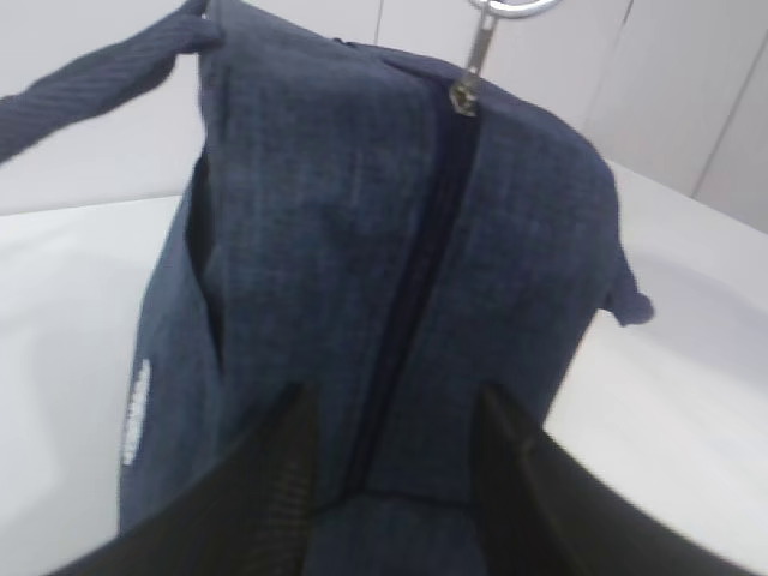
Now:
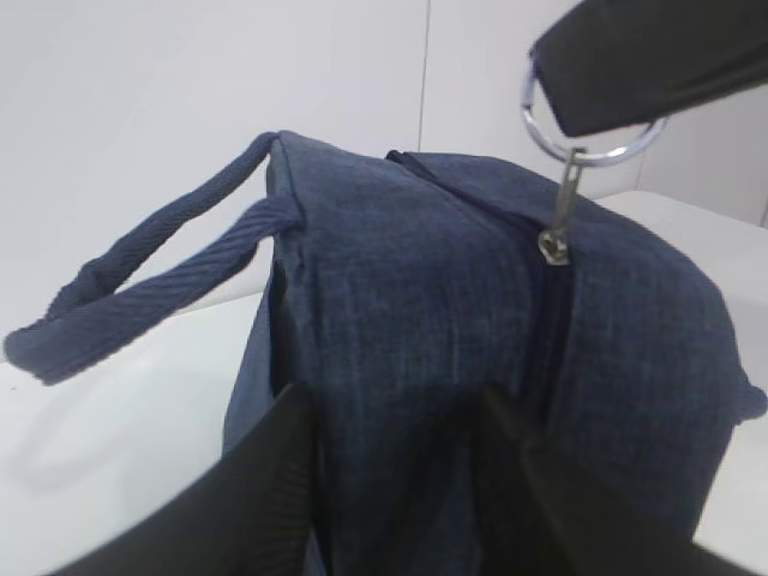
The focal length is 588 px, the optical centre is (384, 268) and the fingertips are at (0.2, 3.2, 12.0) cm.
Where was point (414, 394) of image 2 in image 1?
[313, 206]
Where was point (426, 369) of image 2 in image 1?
[326, 184]
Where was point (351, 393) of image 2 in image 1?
[250, 191]
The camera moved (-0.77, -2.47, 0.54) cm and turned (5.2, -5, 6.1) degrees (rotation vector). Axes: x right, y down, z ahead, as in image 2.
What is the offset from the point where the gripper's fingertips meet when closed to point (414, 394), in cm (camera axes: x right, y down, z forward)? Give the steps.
In image 1: (313, 206)
Lens distortion: small
Corrected for the turn = (313, 206) rotated by (-5.2, 5, -6.1) degrees = (362, 265)
Shift in y = 265 - 394 = -129 px
Pixels from centre = 265 - 268 = -3 px
Depth = (focal length * move down - pixels from centre * move ahead) / shift = (588 * (-2.47) - (-3) * 0.54) / (-129) = (-1452.36 - (-1.62)) / (-129) = -1450.74 / (-129) = 11.2 cm
Right of the camera = (x - centre x) * depth / focal length = (414 - 384) * 11.2 / 588 = 0.6 cm
Down from the camera = (y - centre y) * depth / focal length = (394 - 268) * 11.2 / 588 = 2.4 cm
Offset = (right, down, depth) - fingertips = (0.6, 2.4, 11.2) - (0.2, 3.2, 12.0) = (0.4, -0.8, -0.8) cm
If I closed now, would that point be between the fingertips? maybe
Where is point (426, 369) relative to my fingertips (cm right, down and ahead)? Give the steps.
In image 1: (326, 184)
Lens distortion: small
Corrected for the turn = (326, 184) rotated by (-5.2, 5, -6.1) degrees = (372, 242)
Shift in y = 242 - 369 = -127 px
Pixels from centre = 242 - 268 = -26 px
Depth = (focal length * move down - pixels from centre * move ahead) / shift = (588 * (-2.47) - (-26) * 0.54) / (-127) = (-1452.36 - (-14.04)) / (-127) = -1438.32 / (-127) = 11.3 cm
Right of the camera = (x - centre x) * depth / focal length = (426 - 384) * 11.3 / 588 = 0.8 cm
Down from the camera = (y - centre y) * depth / focal length = (369 - 268) * 11.3 / 588 = 1.9 cm
Offset = (right, down, depth) - fingertips = (0.8, 1.9, 11.3) - (0.2, 3.2, 12.0) = (0.6, -1.3, -0.7) cm
If I closed now, would that point be between the fingertips? maybe
